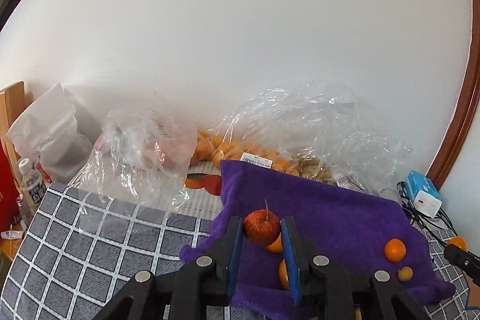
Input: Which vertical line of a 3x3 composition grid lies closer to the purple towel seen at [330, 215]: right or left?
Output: right
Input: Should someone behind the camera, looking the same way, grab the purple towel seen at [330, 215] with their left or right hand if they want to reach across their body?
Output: left
